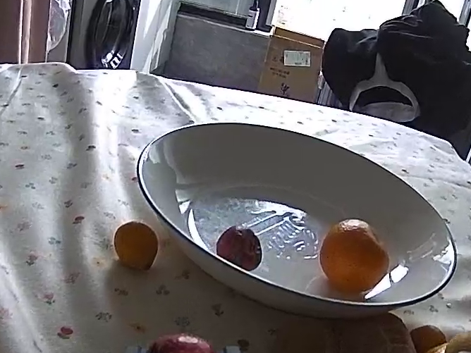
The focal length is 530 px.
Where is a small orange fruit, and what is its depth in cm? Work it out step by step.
Position in the image: (353, 258)
Edge pixels: (331, 227), (372, 287)
Size in the image = √((372 - 331)² + (287 - 227)²) = 73 px
Real size ≈ 4.2 cm
Depth = focal length · real size / size in the image = 530 · 4.2 / 73 = 30.5 cm
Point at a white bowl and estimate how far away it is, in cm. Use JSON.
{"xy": [287, 185], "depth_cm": 38.7}
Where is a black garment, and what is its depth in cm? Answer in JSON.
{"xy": [424, 51], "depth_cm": 116.2}
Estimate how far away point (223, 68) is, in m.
2.855
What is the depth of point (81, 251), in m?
0.296
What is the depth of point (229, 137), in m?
0.390
